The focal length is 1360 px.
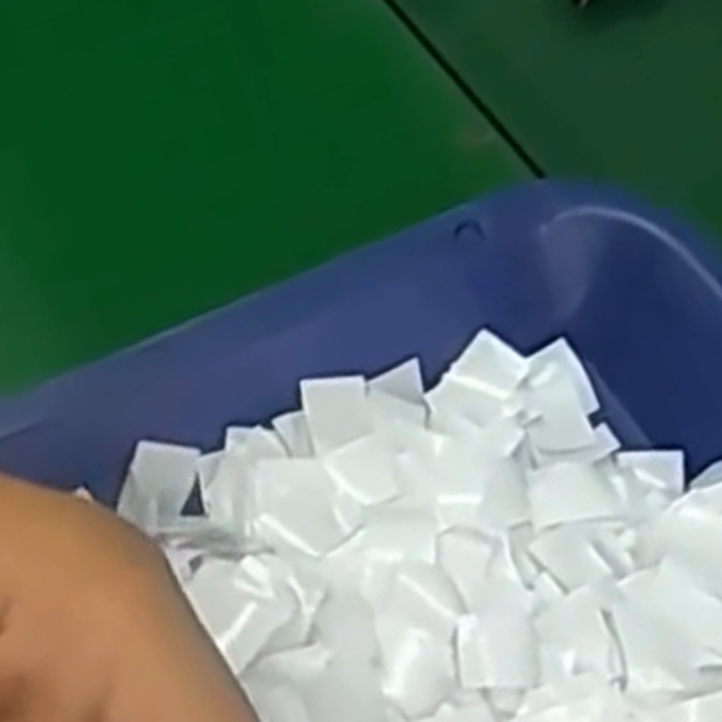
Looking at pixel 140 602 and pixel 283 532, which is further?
pixel 283 532

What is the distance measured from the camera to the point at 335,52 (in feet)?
2.691

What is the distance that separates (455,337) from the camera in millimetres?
324

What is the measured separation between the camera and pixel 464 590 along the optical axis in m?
0.289

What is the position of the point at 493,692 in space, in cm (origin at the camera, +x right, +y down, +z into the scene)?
(2.7, 6.7, 27.9)

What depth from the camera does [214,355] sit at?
0.985ft

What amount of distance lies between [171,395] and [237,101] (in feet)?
1.891

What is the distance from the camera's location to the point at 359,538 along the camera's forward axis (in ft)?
0.969

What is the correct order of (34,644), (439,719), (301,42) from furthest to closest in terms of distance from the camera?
1. (301,42)
2. (439,719)
3. (34,644)

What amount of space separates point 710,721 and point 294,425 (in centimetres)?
10.6

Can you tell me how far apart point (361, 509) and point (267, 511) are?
20mm

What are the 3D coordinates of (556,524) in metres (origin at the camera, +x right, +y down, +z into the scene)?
(0.043, 0.036, 0.304)

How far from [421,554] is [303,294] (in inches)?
2.50

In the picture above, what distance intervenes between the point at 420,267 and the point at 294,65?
54.5 cm

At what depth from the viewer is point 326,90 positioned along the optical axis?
83.9 cm

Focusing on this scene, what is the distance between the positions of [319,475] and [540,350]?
72 millimetres

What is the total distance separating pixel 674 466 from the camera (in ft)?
1.046

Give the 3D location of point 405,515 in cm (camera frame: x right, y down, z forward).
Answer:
(1.0, 3.3, 29.6)

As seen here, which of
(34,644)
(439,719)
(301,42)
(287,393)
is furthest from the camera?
(301,42)

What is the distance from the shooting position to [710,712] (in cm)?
28.2

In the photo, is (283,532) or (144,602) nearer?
(144,602)

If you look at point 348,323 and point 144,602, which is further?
point 348,323

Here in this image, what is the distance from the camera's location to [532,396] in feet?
1.066
